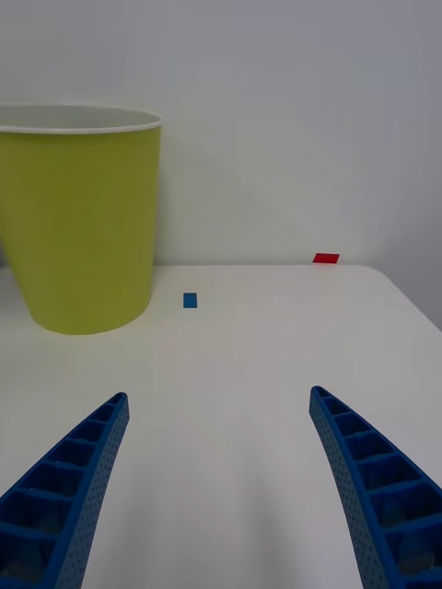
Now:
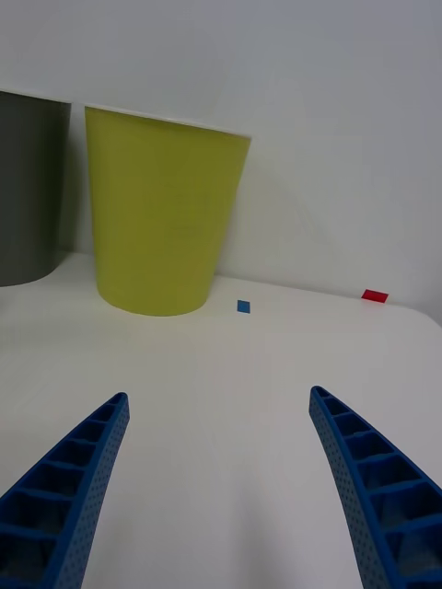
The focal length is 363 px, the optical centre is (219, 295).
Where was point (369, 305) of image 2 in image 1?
[322, 268]
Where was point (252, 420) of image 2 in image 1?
[204, 440]
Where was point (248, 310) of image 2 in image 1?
[195, 304]
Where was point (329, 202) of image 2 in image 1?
[263, 172]
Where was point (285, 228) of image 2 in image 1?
[222, 206]
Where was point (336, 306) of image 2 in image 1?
[287, 278]
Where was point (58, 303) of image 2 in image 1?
out of view
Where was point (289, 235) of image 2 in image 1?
[227, 212]
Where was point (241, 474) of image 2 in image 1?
[194, 509]
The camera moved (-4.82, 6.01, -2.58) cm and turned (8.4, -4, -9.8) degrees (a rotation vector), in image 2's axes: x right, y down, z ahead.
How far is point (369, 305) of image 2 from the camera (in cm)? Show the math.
Same point in image 1: (322, 268)
Lens distortion: small
With the camera's turn undone = (322, 268) rotated by (-8.4, 4, 9.8) degrees = (349, 342)
Shift in y = 342 - 305 = 37 px
Pixels from centre = 342 - 295 = 47 px
Depth = (focal length * move down - pixels from centre * move ahead) / shift = (363 * 6.01 - 47 * (-2.58)) / 37 = (2181.63 - (-121.26)) / 37 = 2302.89 / 37 = 62.2 cm
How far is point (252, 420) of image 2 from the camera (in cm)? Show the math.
Same point in image 1: (204, 440)
Lens distortion: small
With the camera's turn undone = (204, 440) rotated by (-8.4, 4, 9.8) degrees = (198, 502)
Shift in y = 502 - 420 = 82 px
Pixels from centre = 502 - 295 = 207 px
Depth = (focal length * move down - pixels from centre * move ahead) / shift = (363 * 6.01 - 207 * (-2.58)) / 82 = (2181.63 - (-534.06)) / 82 = 2715.69 / 82 = 33.1 cm
